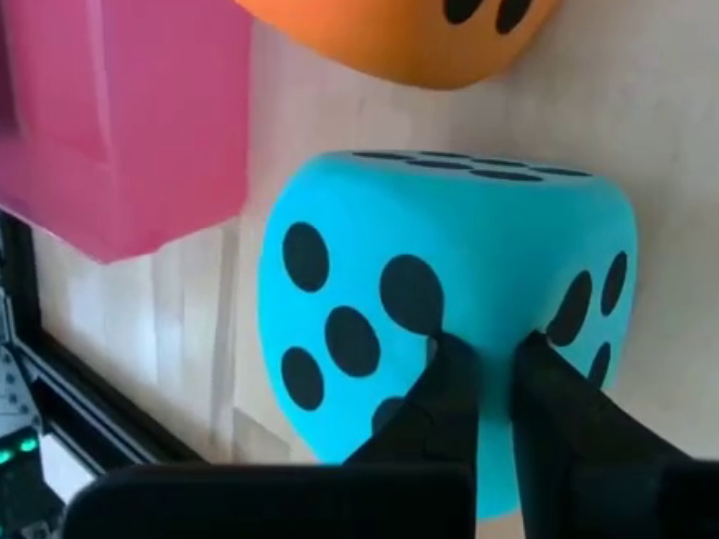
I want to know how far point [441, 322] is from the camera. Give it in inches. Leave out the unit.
4.1
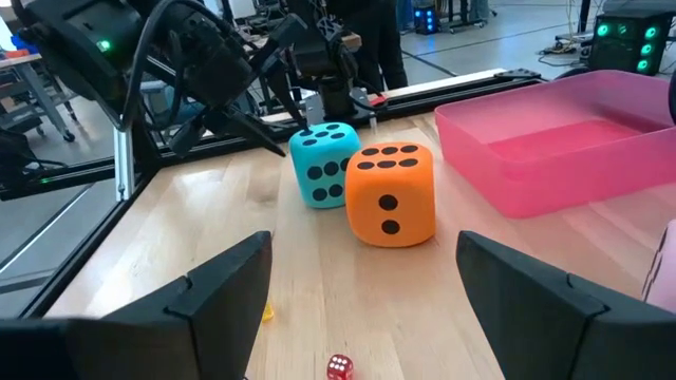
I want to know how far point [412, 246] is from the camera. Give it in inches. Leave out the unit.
13.0
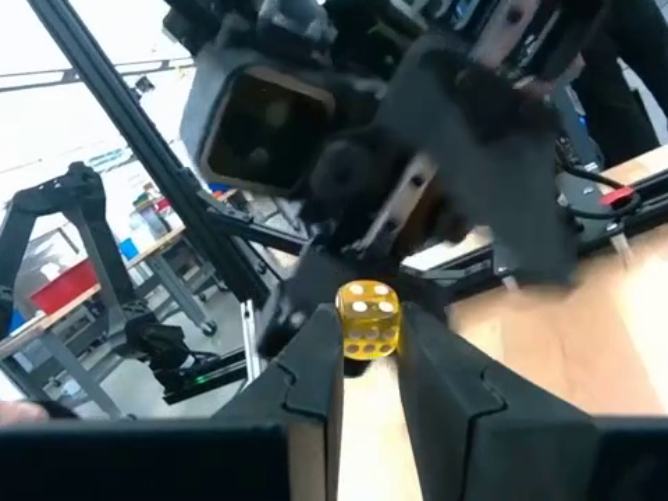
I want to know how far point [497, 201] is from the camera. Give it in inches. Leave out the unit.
5.7
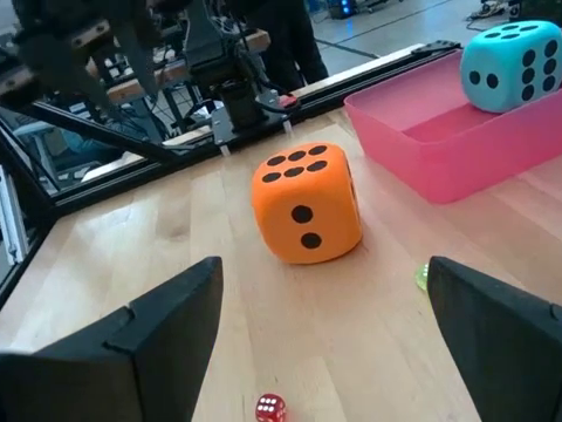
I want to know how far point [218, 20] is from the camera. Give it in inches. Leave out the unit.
21.4
